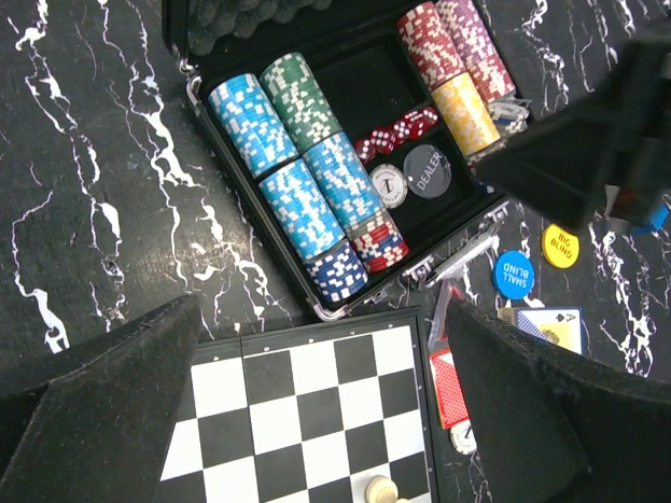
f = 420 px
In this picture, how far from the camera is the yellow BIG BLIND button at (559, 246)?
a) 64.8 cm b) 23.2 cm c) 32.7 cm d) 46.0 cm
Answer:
d)
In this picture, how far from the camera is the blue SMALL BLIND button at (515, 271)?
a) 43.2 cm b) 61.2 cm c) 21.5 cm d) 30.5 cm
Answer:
a)
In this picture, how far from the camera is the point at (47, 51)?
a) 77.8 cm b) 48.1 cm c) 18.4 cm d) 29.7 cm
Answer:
d)
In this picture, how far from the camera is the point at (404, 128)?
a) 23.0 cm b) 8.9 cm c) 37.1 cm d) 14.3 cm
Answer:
c)
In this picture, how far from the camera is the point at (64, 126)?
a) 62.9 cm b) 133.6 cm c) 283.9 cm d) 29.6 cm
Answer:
d)
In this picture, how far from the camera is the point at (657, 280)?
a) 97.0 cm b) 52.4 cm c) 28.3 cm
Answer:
b)
